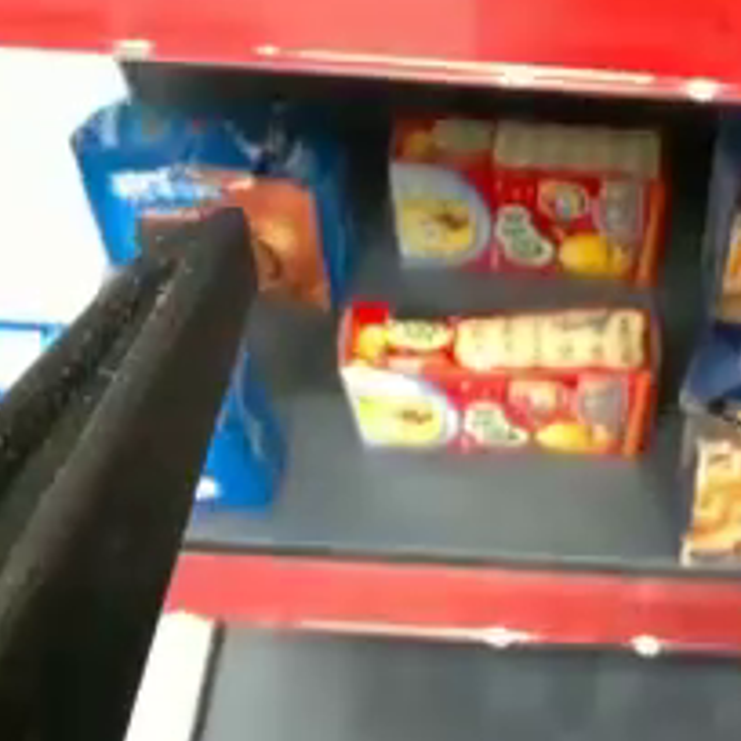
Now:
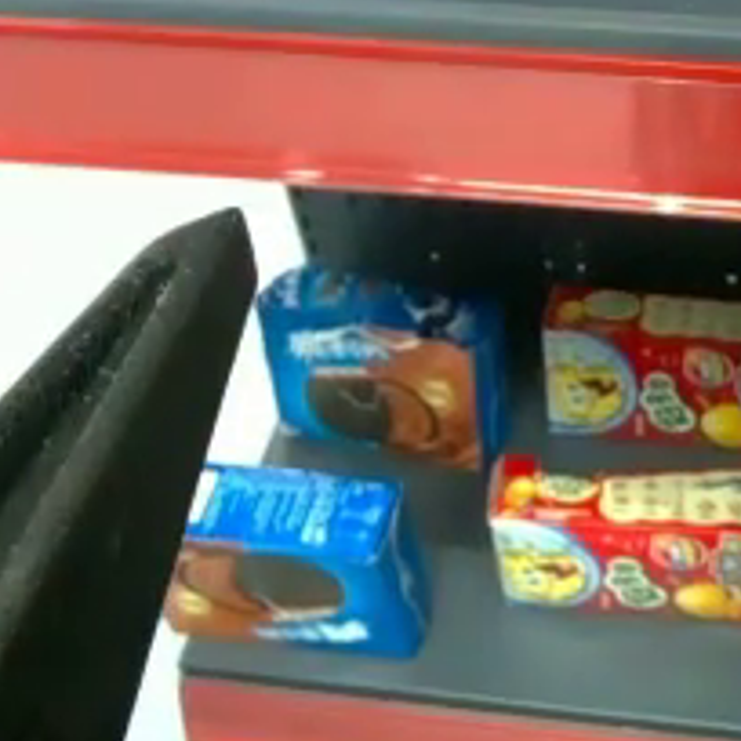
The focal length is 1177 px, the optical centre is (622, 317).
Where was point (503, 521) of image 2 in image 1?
[355, 370]
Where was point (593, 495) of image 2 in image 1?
[449, 342]
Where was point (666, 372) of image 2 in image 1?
[520, 205]
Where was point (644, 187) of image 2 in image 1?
[495, 55]
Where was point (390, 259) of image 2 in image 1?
[217, 89]
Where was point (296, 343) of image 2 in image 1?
[119, 184]
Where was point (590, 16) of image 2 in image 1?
out of view
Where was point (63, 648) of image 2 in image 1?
on the gripper
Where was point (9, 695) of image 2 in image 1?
on the gripper
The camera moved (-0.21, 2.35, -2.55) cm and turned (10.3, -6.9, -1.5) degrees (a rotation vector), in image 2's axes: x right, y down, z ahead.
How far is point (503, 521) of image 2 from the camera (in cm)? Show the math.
Match in image 1: (355, 370)
Lens distortion: small
Corrected for the turn = (355, 370) rotated by (-10.3, 6.9, 1.5) degrees = (492, 578)
Disparity in y = 578 − 521 = 57 px
Pixels from centre = 578 − 317 = 261 px
Depth = (focal length × move down − pixels from centre × move ahead) / disparity = (1177 × 2.35 − 261 × (-2.55)) / 57 = (2765.95 − (-665.55)) / 57 = 3431.5 / 57 = 60.2 cm
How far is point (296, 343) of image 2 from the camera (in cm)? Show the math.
Match in image 1: (119, 184)
Lens distortion: small
Corrected for the turn = (119, 184) rotated by (-10.3, 6.9, 1.5) degrees = (282, 387)
Disparity in y = 387 − 343 = 44 px
Pixels from centre = 387 − 317 = 70 px
Depth = (focal length × move down − pixels from centre × move ahead) / disparity = (1177 × 2.35 − 70 × (-2.55)) / 44 = (2765.95 − (-178.5)) / 44 = 2944.45 / 44 = 66.9 cm
